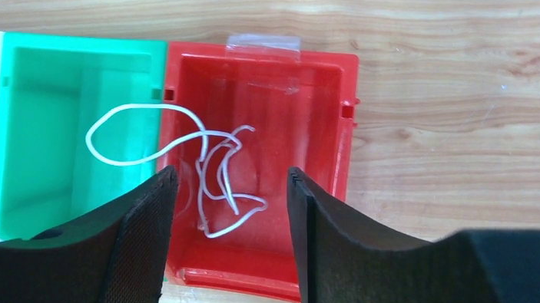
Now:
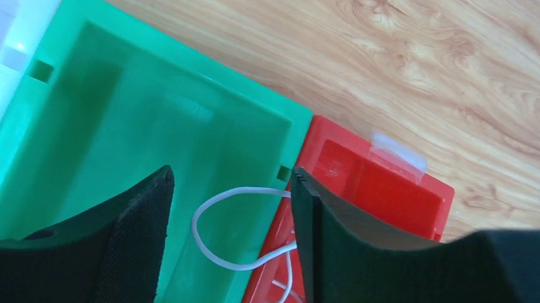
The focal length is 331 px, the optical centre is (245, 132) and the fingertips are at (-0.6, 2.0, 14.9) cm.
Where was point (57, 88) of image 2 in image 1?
[16, 88]
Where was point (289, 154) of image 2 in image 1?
[156, 78]
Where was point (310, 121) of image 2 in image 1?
[167, 49]
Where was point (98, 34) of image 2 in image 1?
[28, 51]
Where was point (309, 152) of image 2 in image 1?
[171, 71]
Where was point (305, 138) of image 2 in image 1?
[166, 63]
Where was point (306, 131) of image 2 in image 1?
[165, 57]
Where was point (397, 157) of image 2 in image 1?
[260, 47]
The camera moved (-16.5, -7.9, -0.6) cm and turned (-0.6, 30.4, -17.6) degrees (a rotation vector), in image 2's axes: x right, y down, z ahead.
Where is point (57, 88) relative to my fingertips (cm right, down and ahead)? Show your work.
In image 1: (16, 88)
Lens distortion: small
Corrected for the turn = (16, 88) rotated by (0.6, -30.4, 17.6) degrees = (-398, -127)
Shift in x = -398 - 57 = -455 px
Pixels from centre = -398 - 245 = -643 px
Depth = (focal length * move right - pixels from centre * move ahead) / shift = (331 * (-16.5) - (-643) * (-0.6)) / (-455) = (-5461.5 - 385.8) / (-455) = -5847.3 / (-455) = 12.9 cm
Right of the camera = (x - centre x) * depth / focal length = (57 - 245) * 12.9 / 331 = -7.3 cm
Down from the camera = (y - centre y) * depth / focal length = (88 - 132) * 12.9 / 331 = -1.7 cm
Offset = (right, down, depth) - fingertips = (-7.3, -1.7, 12.9) - (-0.6, 2.0, 14.9) = (-6.7, -3.7, -2.0) cm
Between the fingers? no
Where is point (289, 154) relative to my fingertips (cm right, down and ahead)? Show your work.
In image 1: (156, 78)
Lens distortion: small
Corrected for the turn = (156, 78) rotated by (0.6, -30.4, 17.6) degrees = (-54, -12)
Shift in x = -54 - 289 = -343 px
Pixels from centre = -54 - 245 = -299 px
Depth = (focal length * move right - pixels from centre * move ahead) / shift = (331 * (-16.5) - (-299) * (-0.6)) / (-343) = (-5461.5 - 179.4) / (-343) = -5640.9 / (-343) = 16.4 cm
Right of the camera = (x - centre x) * depth / focal length = (289 - 245) * 16.4 / 331 = 2.2 cm
Down from the camera = (y - centre y) * depth / focal length = (154 - 132) * 16.4 / 331 = 1.1 cm
Offset = (right, down, depth) - fingertips = (2.2, 1.1, 16.4) - (-0.6, 2.0, 14.9) = (2.8, -0.9, 1.5) cm
Between the fingers? no
